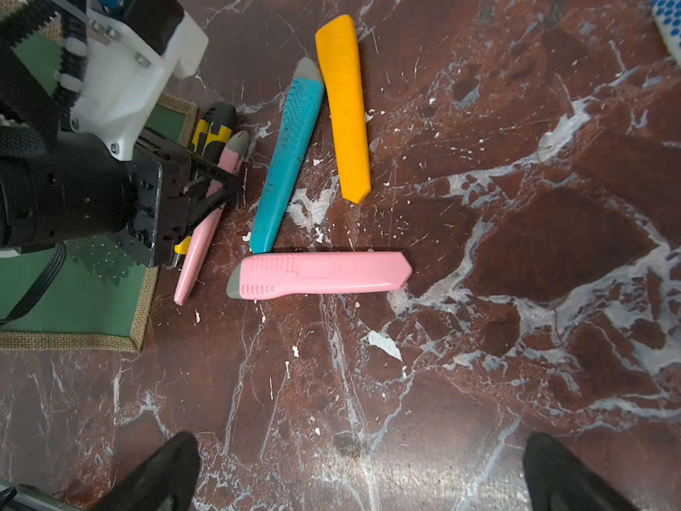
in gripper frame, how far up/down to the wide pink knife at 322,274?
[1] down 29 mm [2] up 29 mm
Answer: 1
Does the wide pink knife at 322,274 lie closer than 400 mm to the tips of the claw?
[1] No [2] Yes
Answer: 2
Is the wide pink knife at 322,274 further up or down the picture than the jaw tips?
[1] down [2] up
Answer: 2
